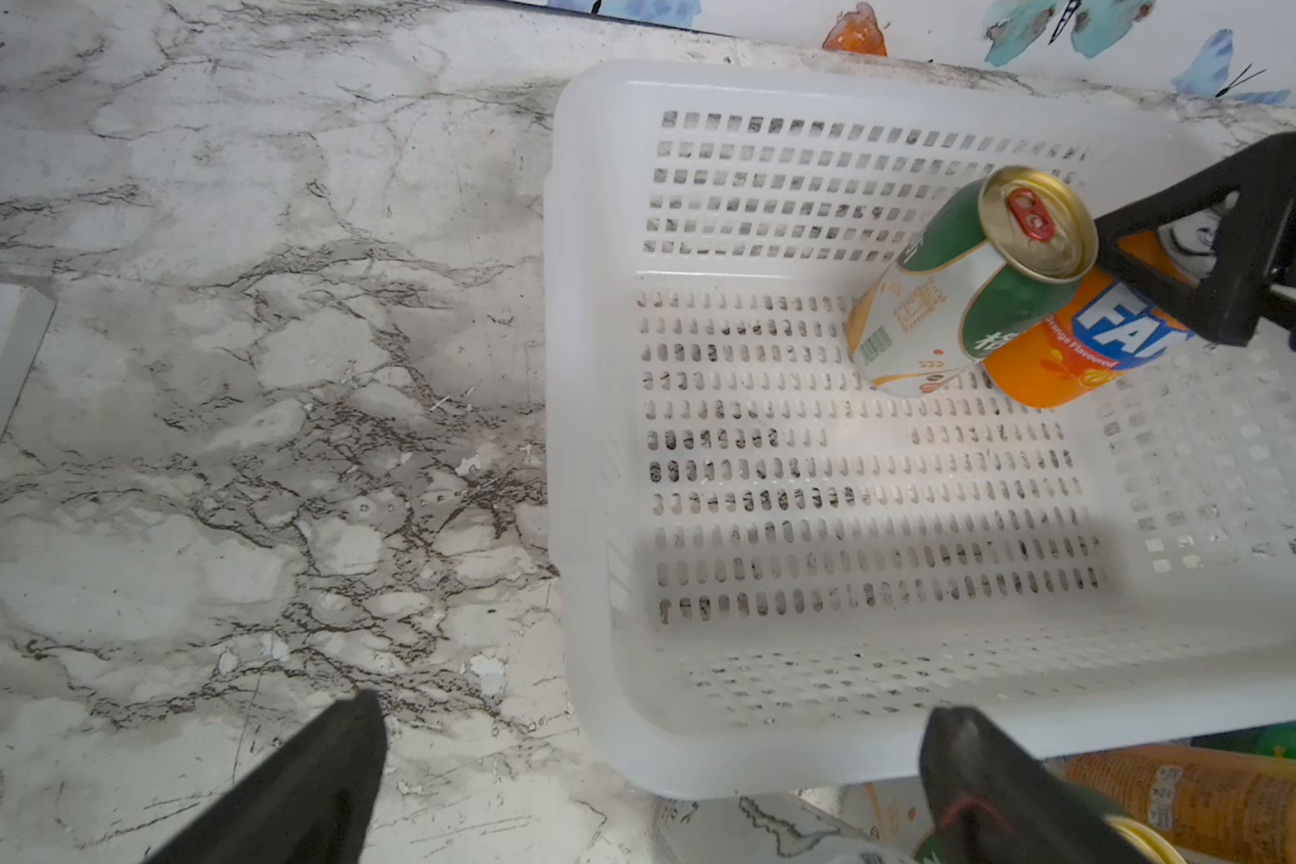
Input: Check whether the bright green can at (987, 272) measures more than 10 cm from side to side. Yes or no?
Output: no
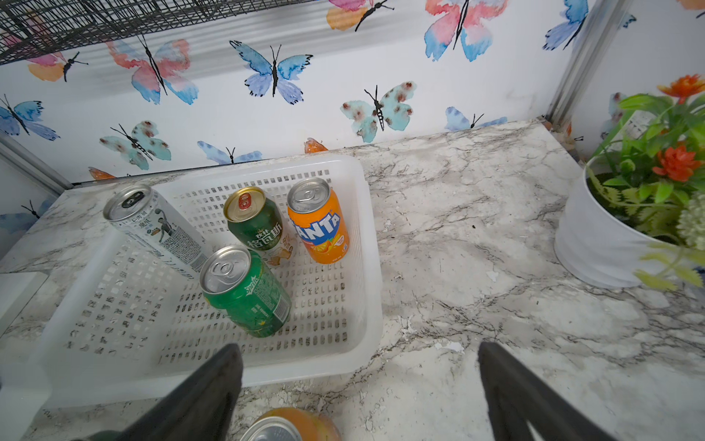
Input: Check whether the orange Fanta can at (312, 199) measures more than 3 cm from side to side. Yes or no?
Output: yes
